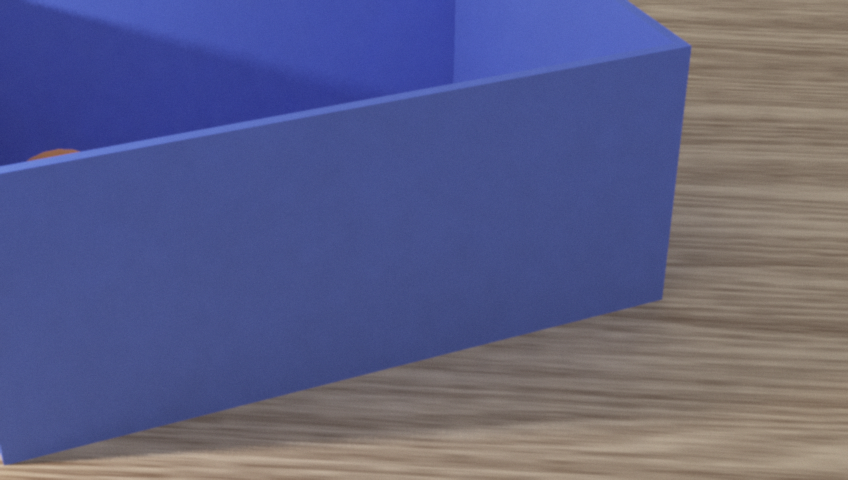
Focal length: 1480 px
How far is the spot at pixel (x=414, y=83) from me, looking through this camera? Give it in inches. around 43.9 inches
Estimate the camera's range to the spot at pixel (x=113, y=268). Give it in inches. around 29.2 inches
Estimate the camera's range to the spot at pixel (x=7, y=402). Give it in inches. around 29.8 inches
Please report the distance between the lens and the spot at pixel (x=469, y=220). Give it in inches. around 32.3 inches
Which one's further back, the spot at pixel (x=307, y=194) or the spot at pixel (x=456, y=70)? the spot at pixel (x=456, y=70)
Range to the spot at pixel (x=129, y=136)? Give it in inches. around 40.9 inches
